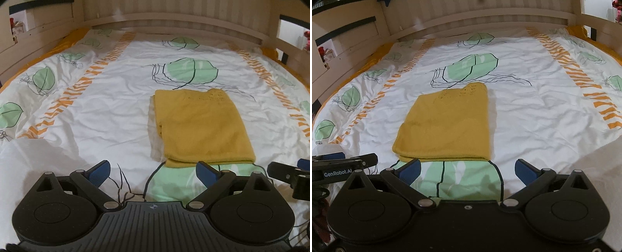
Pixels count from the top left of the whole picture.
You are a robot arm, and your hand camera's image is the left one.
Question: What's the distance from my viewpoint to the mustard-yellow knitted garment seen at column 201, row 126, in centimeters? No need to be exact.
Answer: The mustard-yellow knitted garment seen at column 201, row 126 sits 29cm from the camera.

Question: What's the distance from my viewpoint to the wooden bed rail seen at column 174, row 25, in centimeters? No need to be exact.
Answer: The wooden bed rail seen at column 174, row 25 sits 105cm from the camera.

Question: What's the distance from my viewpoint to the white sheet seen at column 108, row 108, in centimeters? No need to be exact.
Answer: The white sheet seen at column 108, row 108 sits 37cm from the camera.

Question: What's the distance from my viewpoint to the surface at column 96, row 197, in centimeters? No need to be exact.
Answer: The surface at column 96, row 197 sits 7cm from the camera.

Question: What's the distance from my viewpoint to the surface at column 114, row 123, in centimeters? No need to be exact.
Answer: The surface at column 114, row 123 sits 33cm from the camera.

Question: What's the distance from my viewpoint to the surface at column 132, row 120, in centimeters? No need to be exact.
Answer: The surface at column 132, row 120 sits 34cm from the camera.

